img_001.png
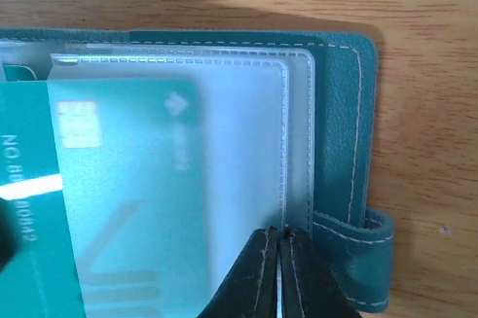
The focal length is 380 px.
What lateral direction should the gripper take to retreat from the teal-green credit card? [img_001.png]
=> right
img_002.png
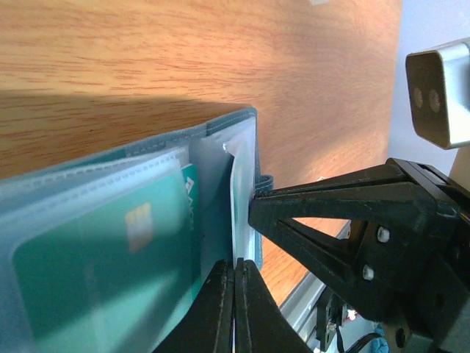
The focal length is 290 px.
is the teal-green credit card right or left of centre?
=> left
